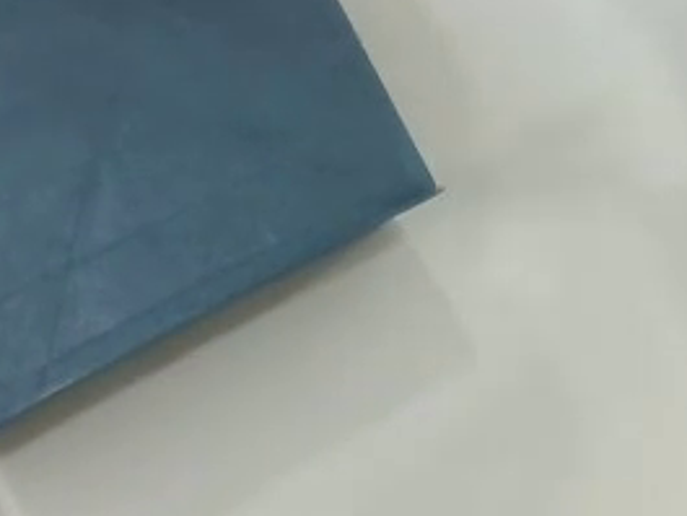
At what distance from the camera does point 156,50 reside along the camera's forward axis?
1.247 feet

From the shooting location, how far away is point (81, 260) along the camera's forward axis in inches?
13.99

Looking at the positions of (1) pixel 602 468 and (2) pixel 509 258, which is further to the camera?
(2) pixel 509 258

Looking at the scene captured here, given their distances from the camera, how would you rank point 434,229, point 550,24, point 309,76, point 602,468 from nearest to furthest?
point 309,76 → point 602,468 → point 434,229 → point 550,24

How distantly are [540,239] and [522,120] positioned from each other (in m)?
0.072

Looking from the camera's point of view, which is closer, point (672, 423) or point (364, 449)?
point (364, 449)

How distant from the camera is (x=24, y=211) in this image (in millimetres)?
352

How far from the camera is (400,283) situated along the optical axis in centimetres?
45.4

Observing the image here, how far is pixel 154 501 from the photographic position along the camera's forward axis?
390mm

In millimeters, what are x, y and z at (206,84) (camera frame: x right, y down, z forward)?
(-57, -72, 384)

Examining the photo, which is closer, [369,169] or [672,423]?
[369,169]

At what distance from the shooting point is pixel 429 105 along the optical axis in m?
0.499

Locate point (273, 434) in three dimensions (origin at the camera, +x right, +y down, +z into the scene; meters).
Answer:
(-0.031, 0.078, 0.412)

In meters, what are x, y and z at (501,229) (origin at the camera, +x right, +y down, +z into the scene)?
(0.080, -0.015, 0.477)

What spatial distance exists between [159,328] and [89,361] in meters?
0.030

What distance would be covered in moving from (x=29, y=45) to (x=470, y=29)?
26.0cm

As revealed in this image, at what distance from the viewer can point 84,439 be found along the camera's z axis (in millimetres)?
395

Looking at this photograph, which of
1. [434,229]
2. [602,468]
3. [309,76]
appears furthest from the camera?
[434,229]

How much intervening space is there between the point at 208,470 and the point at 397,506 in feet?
0.282

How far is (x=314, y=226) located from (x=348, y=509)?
126 mm

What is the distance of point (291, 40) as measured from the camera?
400 mm

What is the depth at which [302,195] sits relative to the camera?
0.388 metres

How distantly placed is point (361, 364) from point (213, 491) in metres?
0.091
